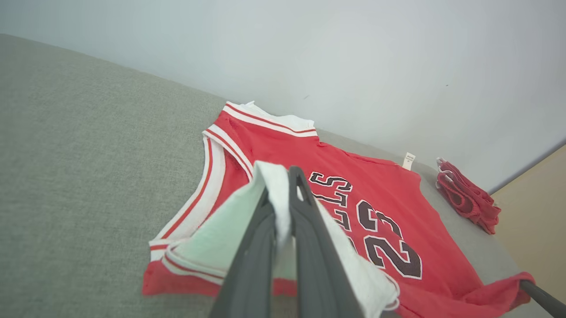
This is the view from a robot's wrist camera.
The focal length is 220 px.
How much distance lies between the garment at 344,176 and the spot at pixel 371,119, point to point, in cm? 41.2
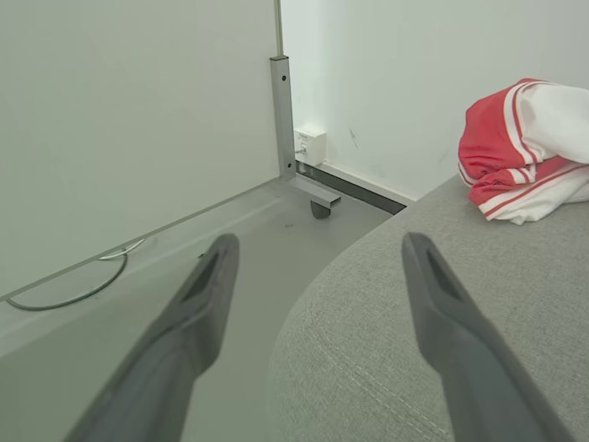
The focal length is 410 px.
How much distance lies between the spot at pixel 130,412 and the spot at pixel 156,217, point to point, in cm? 83.4
